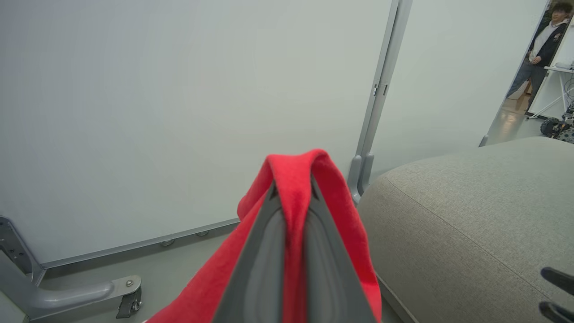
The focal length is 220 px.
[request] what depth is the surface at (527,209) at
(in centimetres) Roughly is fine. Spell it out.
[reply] forty centimetres
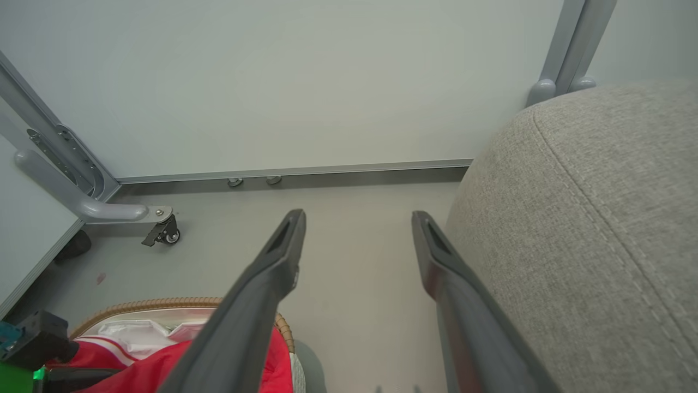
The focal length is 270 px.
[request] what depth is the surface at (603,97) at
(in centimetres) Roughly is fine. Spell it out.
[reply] nineteen centimetres
